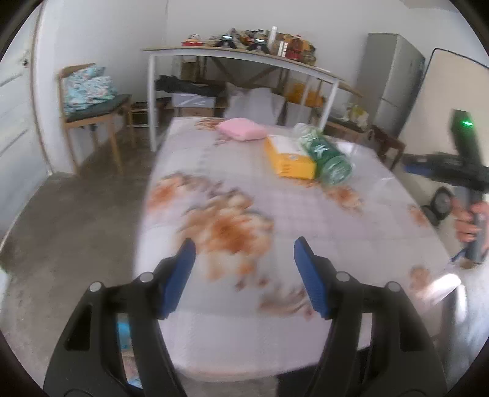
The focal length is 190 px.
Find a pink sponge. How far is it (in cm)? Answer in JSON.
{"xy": [240, 129], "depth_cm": 42.6}
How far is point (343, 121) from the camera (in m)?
1.315
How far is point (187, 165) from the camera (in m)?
0.340
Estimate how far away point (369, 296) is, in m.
0.060
